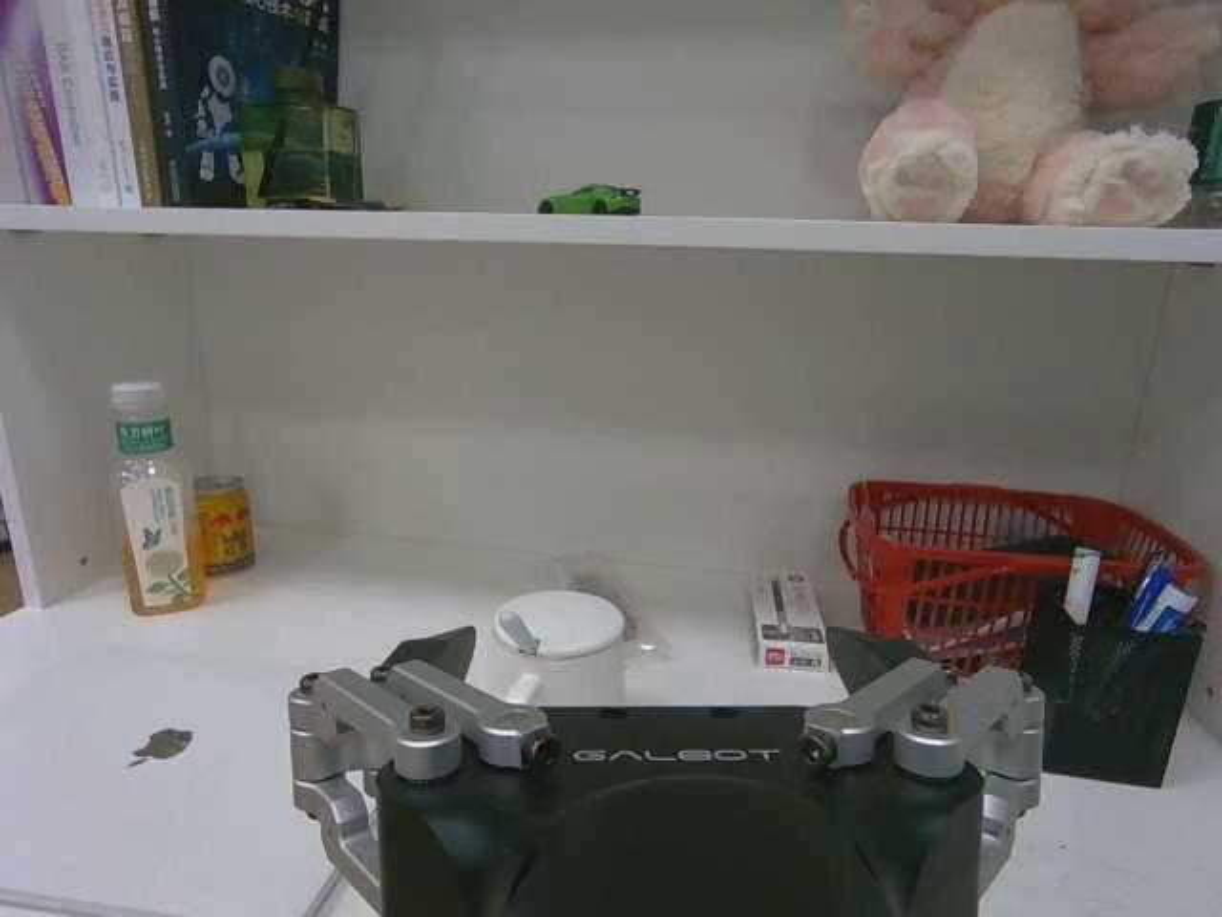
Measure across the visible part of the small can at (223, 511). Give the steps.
Real size ~ 9.7 cm
Opposite edges: (218, 476), (232, 572)
Size in pixels = sqrt((232 - 218)**2 + (572 - 476)**2) = 97 px
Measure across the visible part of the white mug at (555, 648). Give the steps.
Real size ~ 8.1 cm
Opposite edges: (493, 648), (623, 648)
Size in pixels = 623 - 493 = 130 px
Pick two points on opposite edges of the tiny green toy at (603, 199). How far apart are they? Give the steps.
Real size ~ 7.3 cm
Opposite edges: (547, 198), (640, 200)
Size in pixels = sqrt((640 - 547)**2 + (200 - 198)**2) = 93 px
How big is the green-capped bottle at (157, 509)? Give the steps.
Real size ~ 20.5 cm
Opposite edges: (141, 382), (170, 611)
Size in pixels = sqrt((170 - 141)**2 + (611 - 382)**2) = 231 px
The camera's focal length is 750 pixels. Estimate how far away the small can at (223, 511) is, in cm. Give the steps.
Distance = focal length * real size / size in pixels = 750 * 9.7 / 97 = 75.0 cm
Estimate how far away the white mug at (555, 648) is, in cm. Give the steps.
Distance = focal length * real size / size in pixels = 750 * 8.1 / 130 = 46.7 cm
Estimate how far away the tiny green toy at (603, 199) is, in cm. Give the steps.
Distance = focal length * real size / size in pixels = 750 * 7.3 / 93 = 58.9 cm
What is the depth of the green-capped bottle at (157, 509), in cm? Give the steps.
Distance = focal length * real size / size in pixels = 750 * 20.5 / 231 = 66.6 cm
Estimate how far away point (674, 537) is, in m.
0.792
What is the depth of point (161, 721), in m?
0.501
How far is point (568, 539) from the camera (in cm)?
81.6
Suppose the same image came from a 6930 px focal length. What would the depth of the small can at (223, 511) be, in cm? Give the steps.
Distance = focal length * real size / size in pixels = 6930 * 9.7 / 97 = 693.0 cm
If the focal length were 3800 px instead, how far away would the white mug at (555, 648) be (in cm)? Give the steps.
Distance = focal length * real size / size in pixels = 3800 * 8.1 / 130 = 236.8 cm
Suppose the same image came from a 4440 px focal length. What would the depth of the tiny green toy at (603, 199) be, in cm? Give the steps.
Distance = focal length * real size / size in pixels = 4440 * 7.3 / 93 = 348.5 cm
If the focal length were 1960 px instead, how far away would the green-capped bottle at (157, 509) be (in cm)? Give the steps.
Distance = focal length * real size / size in pixels = 1960 * 20.5 / 231 = 173.9 cm
